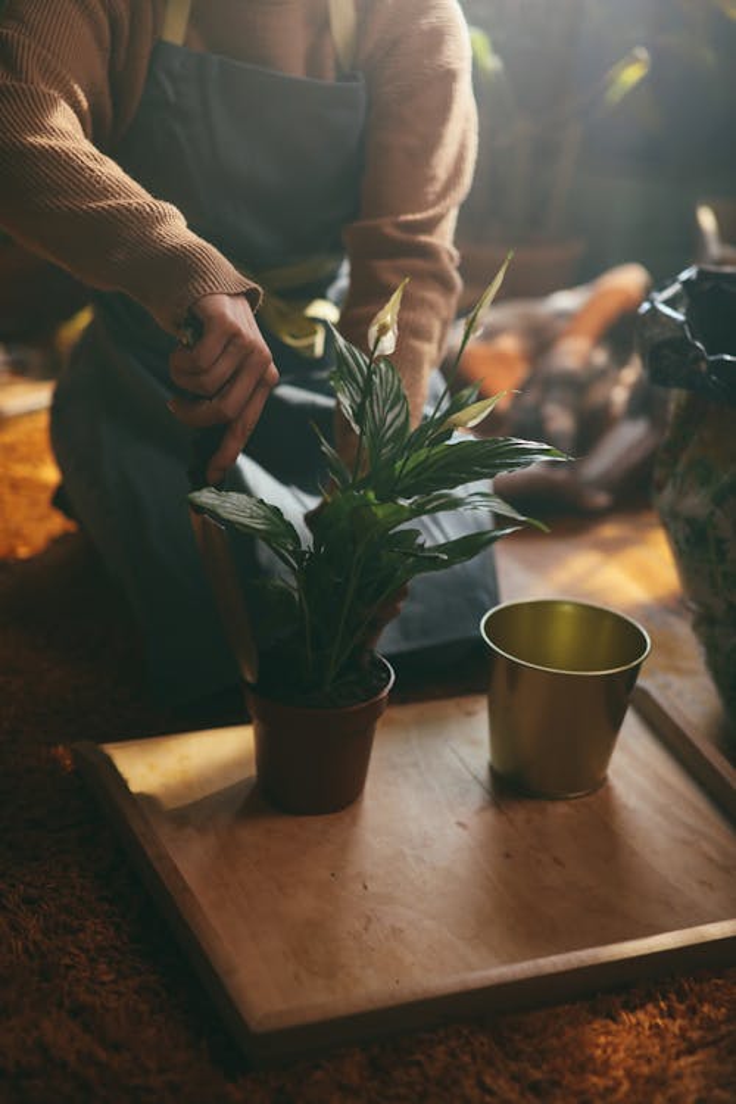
- Estimate the distance between the camera and pixel <602, 570>.
- 1.96 meters
- Please report the distance between the lens and the potted plant at <358, 563>.
- 1.28 meters
- What's the depth to the green leaf at <468, 462>?
- 1.27 meters
- What's the distance to the terracotta pot from the camera position?
- 1.33 meters
